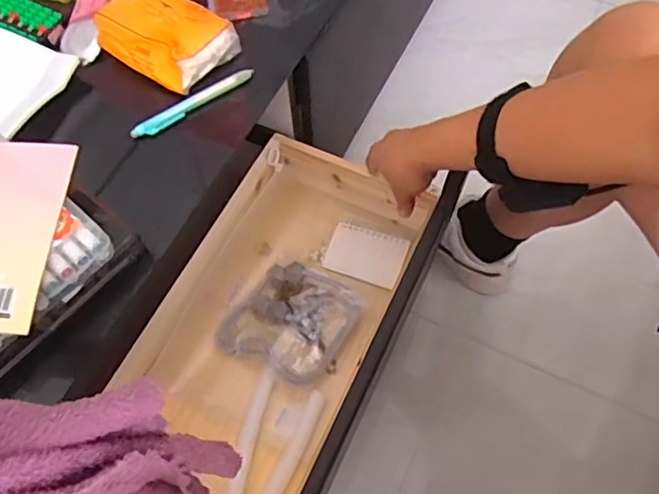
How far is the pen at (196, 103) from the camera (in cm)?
59.8
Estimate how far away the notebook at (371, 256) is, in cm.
79.0
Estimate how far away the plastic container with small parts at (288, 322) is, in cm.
73.2
